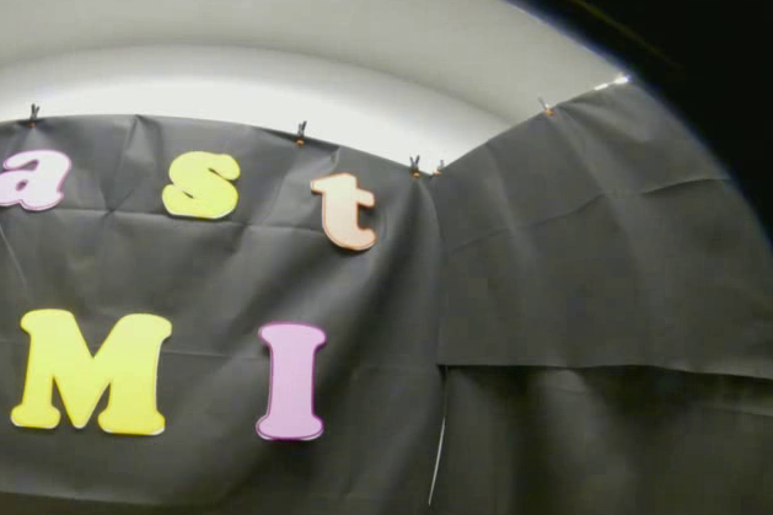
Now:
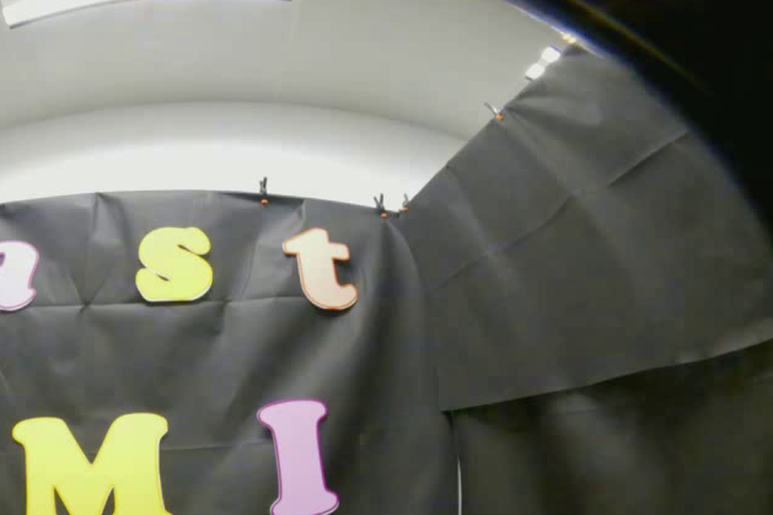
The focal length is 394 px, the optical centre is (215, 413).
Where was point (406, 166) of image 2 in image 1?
[446, 135]
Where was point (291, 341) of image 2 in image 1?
[303, 269]
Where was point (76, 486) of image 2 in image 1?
[75, 377]
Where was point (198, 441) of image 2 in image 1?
[198, 348]
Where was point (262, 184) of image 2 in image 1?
[301, 127]
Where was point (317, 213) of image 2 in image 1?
[350, 161]
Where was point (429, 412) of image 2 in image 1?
[425, 361]
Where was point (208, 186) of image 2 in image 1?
[247, 121]
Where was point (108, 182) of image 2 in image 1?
[150, 107]
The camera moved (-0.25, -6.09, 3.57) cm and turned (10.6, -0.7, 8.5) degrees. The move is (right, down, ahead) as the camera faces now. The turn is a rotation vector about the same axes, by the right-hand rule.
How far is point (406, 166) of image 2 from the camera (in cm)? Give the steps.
In image 1: (446, 135)
Lens distortion: too large to triangulate
Depth ≈ 113.8 cm
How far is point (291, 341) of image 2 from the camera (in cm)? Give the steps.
In image 1: (303, 269)
Lens distortion: too large to triangulate
Depth ≈ 93.4 cm
